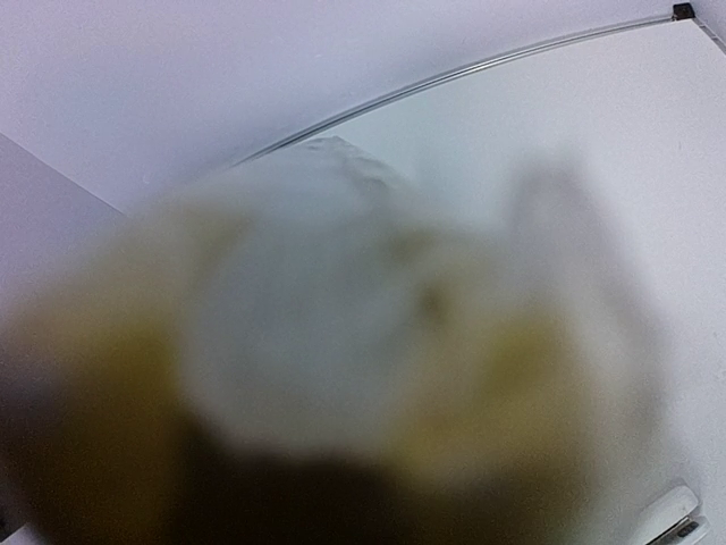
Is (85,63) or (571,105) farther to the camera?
(85,63)

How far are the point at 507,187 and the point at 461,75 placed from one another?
21.6cm

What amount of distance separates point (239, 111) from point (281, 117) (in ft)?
0.225

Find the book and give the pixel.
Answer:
[488, 375]

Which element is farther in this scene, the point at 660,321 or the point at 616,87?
the point at 616,87

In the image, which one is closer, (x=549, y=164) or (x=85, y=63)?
(x=549, y=164)

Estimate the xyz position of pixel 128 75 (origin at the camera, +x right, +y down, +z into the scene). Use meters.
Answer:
(-0.349, -0.305, 0.482)

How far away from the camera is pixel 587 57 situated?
36.0cm

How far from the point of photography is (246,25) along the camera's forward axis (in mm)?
430

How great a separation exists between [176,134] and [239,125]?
0.123 meters

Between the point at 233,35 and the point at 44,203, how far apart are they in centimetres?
55.7

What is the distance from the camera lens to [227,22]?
42.2cm

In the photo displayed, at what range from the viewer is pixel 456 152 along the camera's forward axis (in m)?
0.401

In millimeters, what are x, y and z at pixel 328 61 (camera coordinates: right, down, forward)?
(-36, -292, 487)

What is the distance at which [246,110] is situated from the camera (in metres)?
0.564

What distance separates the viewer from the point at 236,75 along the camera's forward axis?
503 millimetres

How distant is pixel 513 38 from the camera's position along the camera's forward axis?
429 mm

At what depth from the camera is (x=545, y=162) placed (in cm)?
34.0
